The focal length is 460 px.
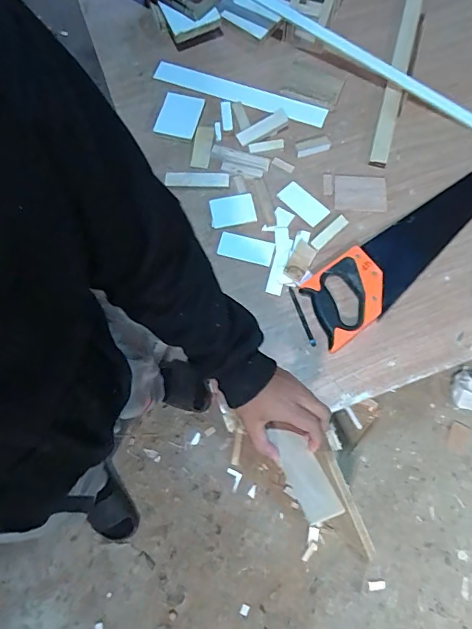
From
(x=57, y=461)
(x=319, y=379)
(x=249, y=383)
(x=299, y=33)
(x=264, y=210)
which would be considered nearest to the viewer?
(x=57, y=461)

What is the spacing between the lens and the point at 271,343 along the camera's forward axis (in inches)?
28.56

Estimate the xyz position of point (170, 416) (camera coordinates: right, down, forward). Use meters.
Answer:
(-0.205, 0.319, 1.432)

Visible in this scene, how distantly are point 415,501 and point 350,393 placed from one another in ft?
2.784

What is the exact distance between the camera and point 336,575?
1.290 m

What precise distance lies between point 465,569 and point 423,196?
1095 millimetres

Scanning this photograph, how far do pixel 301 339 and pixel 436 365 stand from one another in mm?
205

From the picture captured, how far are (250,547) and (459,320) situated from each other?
93.6cm

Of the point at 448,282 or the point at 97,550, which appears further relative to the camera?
the point at 97,550

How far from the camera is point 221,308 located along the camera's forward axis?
523 millimetres

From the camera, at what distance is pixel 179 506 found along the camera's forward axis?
1361mm

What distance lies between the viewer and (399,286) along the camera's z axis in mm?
746

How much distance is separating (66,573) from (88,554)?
0.080 metres

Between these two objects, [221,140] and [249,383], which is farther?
[221,140]

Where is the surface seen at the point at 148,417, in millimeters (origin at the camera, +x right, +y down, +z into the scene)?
(-276, 322, 1435)

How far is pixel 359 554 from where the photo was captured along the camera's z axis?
4.234 feet

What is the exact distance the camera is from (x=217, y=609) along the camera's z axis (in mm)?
1285

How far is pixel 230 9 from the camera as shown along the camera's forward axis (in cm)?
92.6

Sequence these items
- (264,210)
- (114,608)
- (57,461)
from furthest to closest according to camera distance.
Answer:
1. (114,608)
2. (264,210)
3. (57,461)

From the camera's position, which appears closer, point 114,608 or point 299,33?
point 299,33

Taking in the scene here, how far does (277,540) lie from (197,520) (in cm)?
23.6

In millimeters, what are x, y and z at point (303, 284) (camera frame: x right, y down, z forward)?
(109, -49, 735)

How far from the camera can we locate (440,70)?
0.903m
